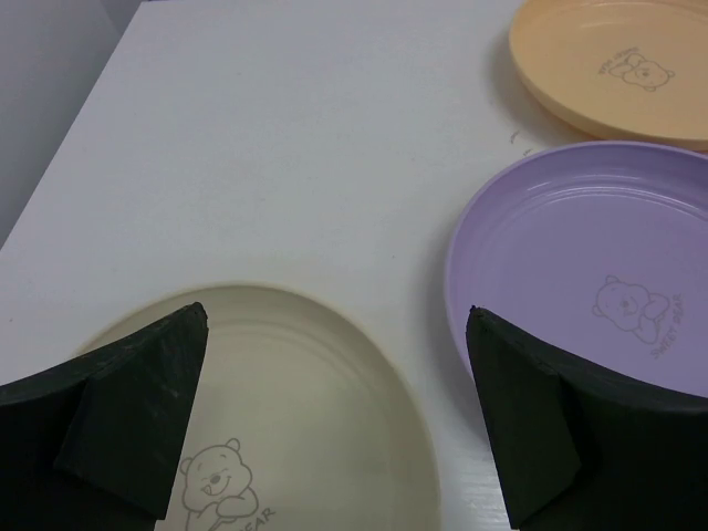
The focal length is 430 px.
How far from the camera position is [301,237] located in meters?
0.271

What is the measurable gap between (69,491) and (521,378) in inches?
3.70

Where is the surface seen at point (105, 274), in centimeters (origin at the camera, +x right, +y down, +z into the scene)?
(-15.9, 0.6, 27.1)

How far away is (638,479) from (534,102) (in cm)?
30.6

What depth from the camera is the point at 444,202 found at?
0.898 feet

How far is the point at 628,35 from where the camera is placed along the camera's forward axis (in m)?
0.335

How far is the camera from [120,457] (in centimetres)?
9.3

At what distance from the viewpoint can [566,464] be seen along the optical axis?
8.0 cm

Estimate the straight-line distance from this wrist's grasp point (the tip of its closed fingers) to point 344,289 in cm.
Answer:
9.9

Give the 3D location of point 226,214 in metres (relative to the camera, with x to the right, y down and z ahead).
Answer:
(-0.088, -0.034, 0.288)

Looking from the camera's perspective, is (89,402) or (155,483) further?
(155,483)

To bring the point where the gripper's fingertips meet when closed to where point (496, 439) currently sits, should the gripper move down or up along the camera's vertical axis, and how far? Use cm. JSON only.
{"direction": "down", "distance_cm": 2.9}

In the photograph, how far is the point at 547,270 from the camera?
0.785ft

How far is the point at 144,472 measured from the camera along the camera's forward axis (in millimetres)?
104

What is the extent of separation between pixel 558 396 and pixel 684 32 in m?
0.382

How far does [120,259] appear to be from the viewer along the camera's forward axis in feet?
0.907

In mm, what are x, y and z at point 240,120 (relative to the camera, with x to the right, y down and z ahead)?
(-92, -114, 338)

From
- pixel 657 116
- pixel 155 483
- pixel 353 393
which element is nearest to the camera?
pixel 155 483

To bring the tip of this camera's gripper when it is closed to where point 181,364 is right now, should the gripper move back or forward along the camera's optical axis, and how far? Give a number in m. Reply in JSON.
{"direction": "back", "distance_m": 0.023}

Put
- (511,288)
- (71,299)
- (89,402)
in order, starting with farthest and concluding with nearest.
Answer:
(71,299) > (511,288) > (89,402)

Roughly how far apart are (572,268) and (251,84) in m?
0.285

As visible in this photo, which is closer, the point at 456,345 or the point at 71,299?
the point at 456,345

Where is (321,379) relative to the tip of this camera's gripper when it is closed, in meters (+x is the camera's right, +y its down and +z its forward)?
(-0.012, 0.040, 0.071)

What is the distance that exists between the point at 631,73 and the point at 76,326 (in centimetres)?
40.9

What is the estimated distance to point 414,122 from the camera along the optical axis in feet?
1.036

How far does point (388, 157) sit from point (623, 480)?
259 millimetres

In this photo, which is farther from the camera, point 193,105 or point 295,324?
point 193,105
